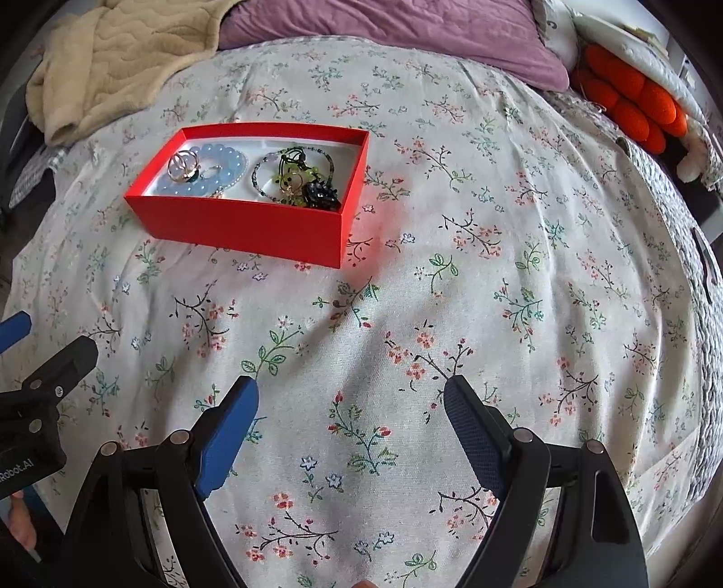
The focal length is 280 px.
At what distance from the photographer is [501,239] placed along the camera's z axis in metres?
0.204

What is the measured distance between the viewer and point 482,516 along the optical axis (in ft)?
0.395

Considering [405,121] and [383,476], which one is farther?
[405,121]

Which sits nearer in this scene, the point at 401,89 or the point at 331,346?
the point at 331,346

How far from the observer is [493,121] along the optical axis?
0.880 feet

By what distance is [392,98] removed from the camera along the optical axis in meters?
0.276

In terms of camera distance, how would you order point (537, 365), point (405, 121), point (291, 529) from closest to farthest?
point (291, 529) → point (537, 365) → point (405, 121)

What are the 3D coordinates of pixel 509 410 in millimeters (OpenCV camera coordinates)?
(102, 68, 151)

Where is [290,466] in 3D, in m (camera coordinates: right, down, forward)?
(-0.037, 0.094, 0.140)

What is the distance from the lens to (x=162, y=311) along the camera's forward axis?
0.563 feet

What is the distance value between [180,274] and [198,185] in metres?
0.071

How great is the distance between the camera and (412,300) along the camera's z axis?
0.179 metres

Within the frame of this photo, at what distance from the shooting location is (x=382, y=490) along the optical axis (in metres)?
0.132

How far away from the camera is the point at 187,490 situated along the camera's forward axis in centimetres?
4.8

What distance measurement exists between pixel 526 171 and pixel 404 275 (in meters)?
0.213

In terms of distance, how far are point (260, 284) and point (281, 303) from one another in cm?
2.1

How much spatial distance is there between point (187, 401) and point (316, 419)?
0.086 metres

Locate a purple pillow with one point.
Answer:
(406, 32)
